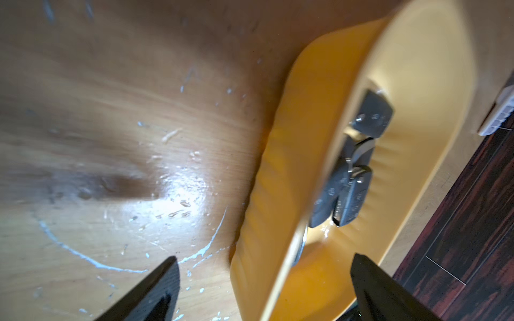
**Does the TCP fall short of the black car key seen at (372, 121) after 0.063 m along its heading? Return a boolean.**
true

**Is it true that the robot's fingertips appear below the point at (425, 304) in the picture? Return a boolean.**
false

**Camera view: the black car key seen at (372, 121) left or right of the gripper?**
right

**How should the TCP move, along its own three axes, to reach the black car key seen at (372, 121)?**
right by 0.104 m, up by 0.043 m, forward by 0.108 m

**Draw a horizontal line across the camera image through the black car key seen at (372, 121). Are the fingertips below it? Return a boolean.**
true

